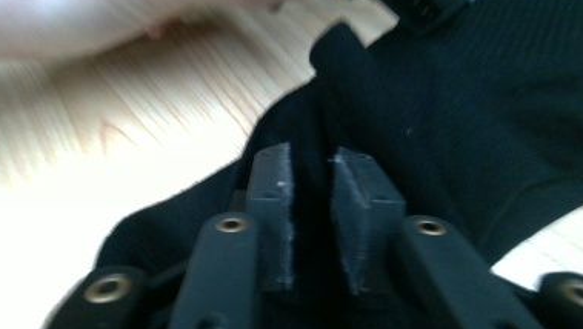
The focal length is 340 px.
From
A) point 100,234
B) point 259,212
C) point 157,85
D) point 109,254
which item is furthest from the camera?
point 157,85

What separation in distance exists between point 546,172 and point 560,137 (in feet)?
0.064

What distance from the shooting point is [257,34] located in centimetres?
17.1

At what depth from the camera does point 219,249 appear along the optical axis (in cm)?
6.1

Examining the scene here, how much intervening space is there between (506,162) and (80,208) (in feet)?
0.501

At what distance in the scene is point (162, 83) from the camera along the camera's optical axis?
0.158 m

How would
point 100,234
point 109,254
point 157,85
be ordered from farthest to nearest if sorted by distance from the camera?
point 157,85 > point 100,234 > point 109,254

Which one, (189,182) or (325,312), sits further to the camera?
(189,182)

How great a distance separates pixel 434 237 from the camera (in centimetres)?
6.6

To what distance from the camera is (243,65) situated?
0.528 ft

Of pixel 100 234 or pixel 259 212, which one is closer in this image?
pixel 259 212

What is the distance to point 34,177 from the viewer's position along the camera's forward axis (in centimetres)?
13.6

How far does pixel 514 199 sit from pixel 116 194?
0.458 ft

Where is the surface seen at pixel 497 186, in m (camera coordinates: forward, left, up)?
(0.103, -0.063, -0.007)

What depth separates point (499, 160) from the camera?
4.20 inches

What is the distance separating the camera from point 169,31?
0.176m

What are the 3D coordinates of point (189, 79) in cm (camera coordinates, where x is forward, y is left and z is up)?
(15.8, 4.9, 4.1)

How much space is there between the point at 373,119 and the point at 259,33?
3.85 inches

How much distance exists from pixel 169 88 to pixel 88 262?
0.082 m

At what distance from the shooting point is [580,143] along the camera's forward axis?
0.364 feet

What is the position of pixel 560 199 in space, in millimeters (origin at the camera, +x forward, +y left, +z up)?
(102, -81, -10)

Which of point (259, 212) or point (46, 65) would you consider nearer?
point (259, 212)
